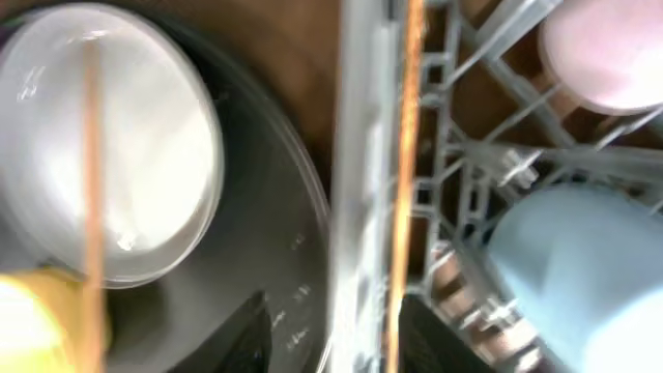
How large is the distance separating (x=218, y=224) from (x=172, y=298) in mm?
76

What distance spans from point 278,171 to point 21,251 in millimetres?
250

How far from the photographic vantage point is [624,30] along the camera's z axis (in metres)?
0.12

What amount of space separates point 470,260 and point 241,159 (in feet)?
0.50

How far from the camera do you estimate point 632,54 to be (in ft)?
0.40

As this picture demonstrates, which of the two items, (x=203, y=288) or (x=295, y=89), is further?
(x=203, y=288)

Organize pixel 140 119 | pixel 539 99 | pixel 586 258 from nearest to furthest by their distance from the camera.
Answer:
pixel 586 258, pixel 539 99, pixel 140 119

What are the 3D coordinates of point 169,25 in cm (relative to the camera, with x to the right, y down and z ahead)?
(-10.2, -10.3, 21.3)

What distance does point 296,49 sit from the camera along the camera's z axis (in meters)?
0.21

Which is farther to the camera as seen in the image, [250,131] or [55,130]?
[55,130]

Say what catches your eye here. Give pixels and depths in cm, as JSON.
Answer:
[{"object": "blue cup", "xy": [580, 270], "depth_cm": 11.4}, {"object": "pink cup", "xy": [611, 52], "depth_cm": 12.8}]

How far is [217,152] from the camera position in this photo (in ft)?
0.69

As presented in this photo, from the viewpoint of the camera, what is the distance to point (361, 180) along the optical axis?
0.381ft

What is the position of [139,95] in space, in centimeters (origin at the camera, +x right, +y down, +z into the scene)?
(-13.4, -6.3, 23.6)

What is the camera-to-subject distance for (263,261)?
23.7 cm

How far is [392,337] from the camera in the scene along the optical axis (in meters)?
0.20

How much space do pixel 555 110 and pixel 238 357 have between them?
195 mm

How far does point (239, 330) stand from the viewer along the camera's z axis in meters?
0.07
